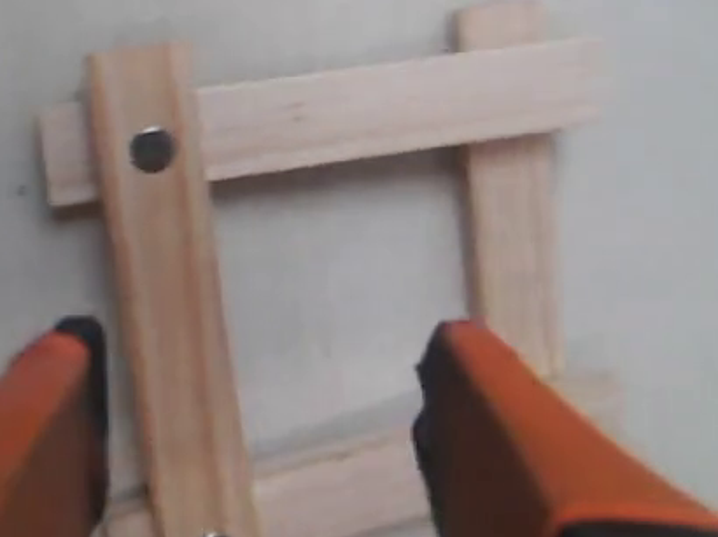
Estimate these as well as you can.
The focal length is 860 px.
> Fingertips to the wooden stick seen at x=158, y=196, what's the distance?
4.1 centimeters
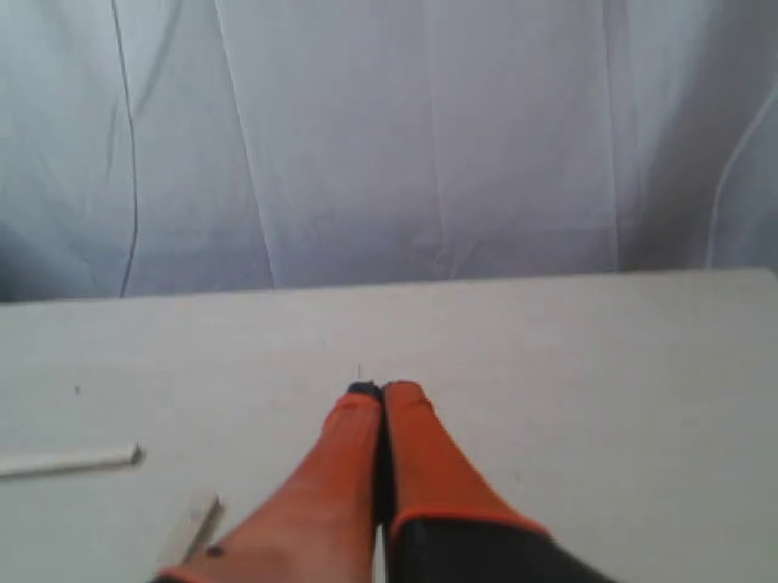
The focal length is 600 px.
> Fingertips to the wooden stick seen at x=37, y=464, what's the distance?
44.5 centimeters
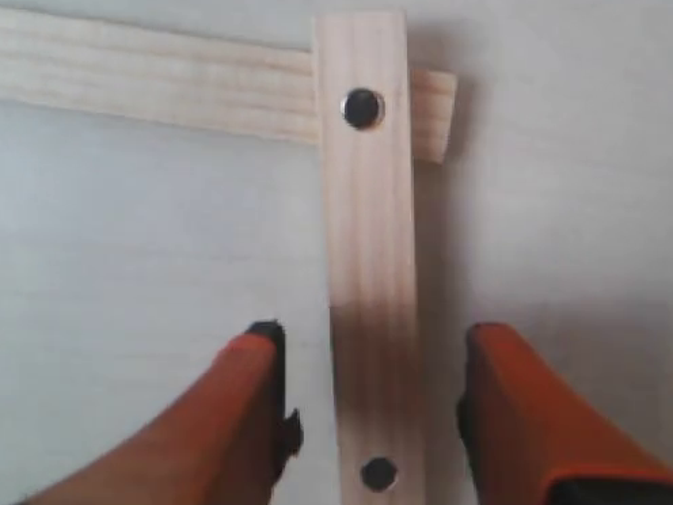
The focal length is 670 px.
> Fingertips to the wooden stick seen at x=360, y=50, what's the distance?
5.7 centimeters
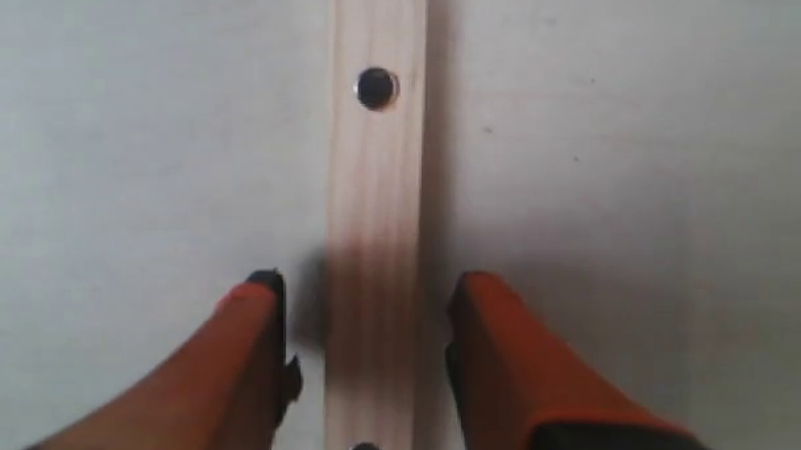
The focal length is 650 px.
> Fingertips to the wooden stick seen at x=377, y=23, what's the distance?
5.4 centimeters
